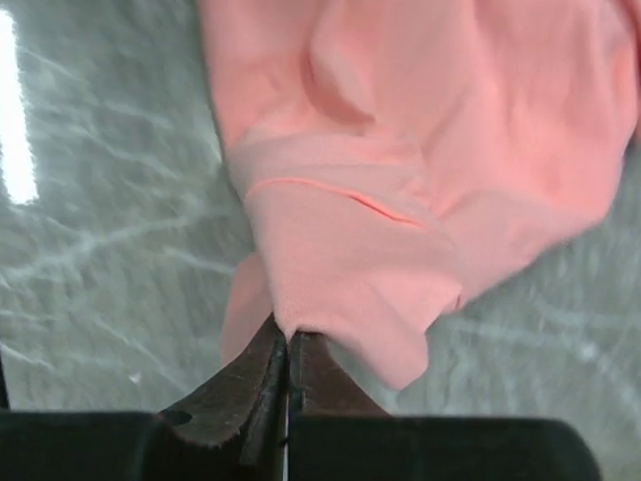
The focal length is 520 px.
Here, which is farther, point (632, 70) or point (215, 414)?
point (632, 70)

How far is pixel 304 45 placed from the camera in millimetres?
355

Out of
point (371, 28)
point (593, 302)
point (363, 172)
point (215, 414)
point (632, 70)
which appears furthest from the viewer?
point (593, 302)

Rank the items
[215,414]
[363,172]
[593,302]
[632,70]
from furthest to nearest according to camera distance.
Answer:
[593,302]
[632,70]
[363,172]
[215,414]

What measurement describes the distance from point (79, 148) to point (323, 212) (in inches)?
6.24

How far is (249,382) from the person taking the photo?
9.2 centimetres

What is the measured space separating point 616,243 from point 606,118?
0.113 metres

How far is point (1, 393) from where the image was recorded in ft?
0.980

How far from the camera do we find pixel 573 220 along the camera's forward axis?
39.3 cm

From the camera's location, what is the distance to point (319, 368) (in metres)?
0.099

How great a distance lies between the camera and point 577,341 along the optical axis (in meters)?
0.431

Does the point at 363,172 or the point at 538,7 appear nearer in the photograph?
the point at 363,172

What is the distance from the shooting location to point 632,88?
408 millimetres

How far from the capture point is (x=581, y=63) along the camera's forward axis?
395mm

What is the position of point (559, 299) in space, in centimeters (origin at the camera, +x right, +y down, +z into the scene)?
(19.7, 4.9, 42.7)

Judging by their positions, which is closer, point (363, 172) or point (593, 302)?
point (363, 172)

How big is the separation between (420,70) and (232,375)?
33.0 centimetres

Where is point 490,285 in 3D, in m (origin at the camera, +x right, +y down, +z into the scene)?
(0.124, 0.033, 0.377)

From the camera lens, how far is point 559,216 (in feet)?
1.271

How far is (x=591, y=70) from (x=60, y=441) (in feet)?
1.469

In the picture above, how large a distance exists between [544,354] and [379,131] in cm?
22.8

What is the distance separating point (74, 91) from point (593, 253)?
41.6 centimetres

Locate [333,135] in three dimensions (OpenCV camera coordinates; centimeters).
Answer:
(0.9, -7.0, 34.8)
